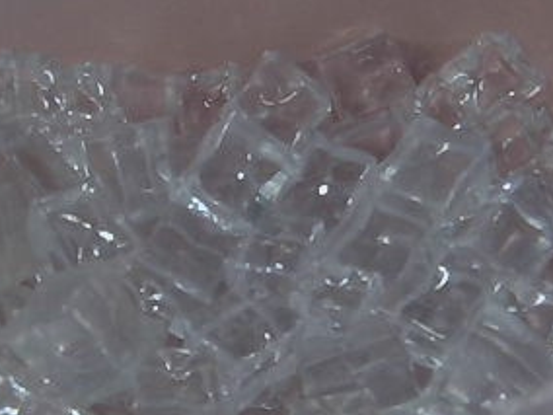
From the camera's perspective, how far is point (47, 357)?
0.571 ft

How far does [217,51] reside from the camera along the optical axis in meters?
0.271

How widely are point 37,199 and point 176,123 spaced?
0.051m

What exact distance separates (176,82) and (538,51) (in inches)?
3.86

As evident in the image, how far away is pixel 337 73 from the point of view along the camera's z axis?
26.2cm

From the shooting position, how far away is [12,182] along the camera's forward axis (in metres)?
0.209

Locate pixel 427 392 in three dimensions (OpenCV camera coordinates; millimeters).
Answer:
(29, 36, 176)

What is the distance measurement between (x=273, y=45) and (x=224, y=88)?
0.92 inches

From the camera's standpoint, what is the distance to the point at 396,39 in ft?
0.877

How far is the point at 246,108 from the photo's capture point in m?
0.240

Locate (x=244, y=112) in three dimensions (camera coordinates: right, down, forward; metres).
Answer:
(-0.008, -0.025, 0.236)

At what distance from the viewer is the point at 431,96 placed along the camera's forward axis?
9.93 inches

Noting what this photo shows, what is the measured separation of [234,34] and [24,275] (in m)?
0.108

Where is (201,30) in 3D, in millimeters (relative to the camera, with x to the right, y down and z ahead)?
(-22, -52, 267)

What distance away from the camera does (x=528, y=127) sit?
23.8cm

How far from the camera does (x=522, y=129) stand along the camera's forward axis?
9.39 inches
